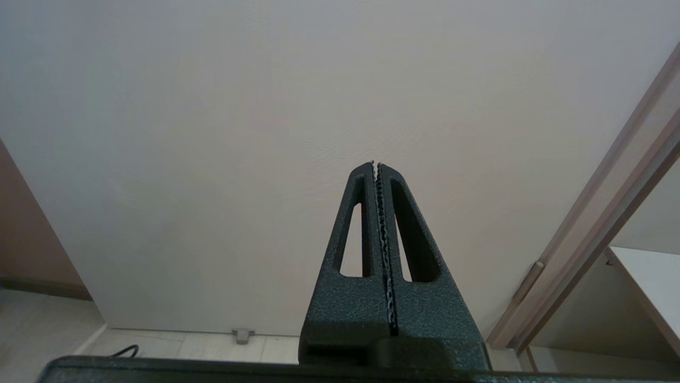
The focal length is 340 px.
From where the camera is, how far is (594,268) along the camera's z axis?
1.956 feet

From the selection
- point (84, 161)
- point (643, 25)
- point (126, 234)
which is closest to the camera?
point (643, 25)

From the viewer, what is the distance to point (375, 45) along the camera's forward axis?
0.409m

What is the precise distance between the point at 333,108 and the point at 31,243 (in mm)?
846

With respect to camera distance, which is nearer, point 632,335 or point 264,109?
point 264,109

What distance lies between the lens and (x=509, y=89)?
0.436 m

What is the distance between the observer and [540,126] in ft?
1.531

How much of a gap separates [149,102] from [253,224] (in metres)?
0.249

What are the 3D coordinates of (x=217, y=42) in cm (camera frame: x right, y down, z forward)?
(-15.2, -18.8, 41.2)

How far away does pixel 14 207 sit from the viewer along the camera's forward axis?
732 millimetres

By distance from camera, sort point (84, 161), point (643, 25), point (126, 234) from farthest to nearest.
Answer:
point (126, 234)
point (84, 161)
point (643, 25)

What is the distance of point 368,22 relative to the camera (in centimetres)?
39.4

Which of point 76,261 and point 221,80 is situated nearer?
point 221,80

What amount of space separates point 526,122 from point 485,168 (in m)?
0.088

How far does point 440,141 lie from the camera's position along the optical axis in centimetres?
48.6

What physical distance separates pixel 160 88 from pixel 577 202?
0.657 m

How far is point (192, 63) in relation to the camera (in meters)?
0.427

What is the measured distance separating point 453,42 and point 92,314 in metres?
1.002

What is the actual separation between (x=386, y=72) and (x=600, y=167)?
0.363 meters

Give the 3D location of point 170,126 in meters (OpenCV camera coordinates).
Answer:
(-0.246, -0.097, 0.483)

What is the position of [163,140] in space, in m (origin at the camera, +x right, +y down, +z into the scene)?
(-0.262, -0.080, 0.496)

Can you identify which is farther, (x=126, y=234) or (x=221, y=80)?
(x=126, y=234)

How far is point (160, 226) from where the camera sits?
600mm
